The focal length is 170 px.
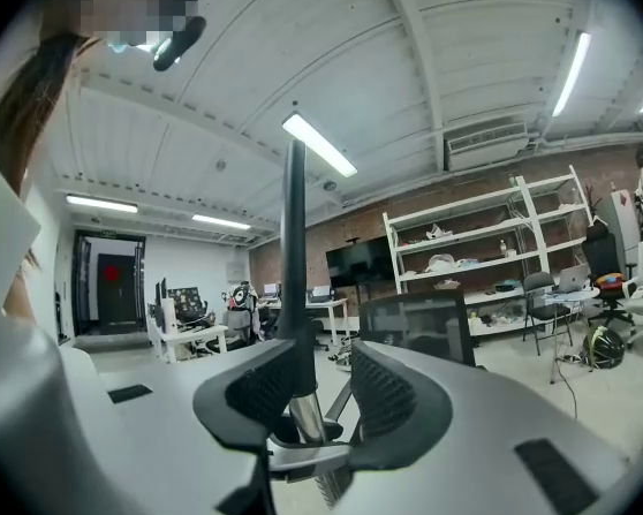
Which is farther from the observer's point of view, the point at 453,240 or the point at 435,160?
the point at 435,160

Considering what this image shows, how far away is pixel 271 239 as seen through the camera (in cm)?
517.4

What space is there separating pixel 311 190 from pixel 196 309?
9.613 feet

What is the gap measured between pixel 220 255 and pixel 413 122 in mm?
6011

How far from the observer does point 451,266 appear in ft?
6.882

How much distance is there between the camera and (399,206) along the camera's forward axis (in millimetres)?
3176

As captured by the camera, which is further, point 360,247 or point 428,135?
point 360,247

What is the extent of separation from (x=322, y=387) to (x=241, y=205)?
376.5cm

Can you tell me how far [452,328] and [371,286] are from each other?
2.680m

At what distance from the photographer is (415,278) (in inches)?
91.96

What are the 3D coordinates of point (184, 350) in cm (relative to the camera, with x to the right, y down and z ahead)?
(-195.0, 133.0, 194.9)

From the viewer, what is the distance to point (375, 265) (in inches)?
115.15

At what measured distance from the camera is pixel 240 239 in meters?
5.643

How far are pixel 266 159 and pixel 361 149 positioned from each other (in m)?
1.425

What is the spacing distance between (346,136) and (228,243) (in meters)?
4.855

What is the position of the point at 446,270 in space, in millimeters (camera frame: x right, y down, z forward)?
(1705, 174, 2076)

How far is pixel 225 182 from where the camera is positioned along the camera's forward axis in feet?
8.989

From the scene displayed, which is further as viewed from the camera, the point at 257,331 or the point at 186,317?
the point at 257,331

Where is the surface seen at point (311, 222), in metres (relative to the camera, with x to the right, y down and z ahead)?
(-0.246, -0.867, 4.321)

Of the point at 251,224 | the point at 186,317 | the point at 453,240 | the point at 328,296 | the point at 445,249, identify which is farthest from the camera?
the point at 251,224

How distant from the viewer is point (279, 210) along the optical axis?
419.6cm

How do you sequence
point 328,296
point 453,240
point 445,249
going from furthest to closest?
point 328,296 → point 445,249 → point 453,240

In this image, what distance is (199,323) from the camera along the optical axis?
1.532 meters
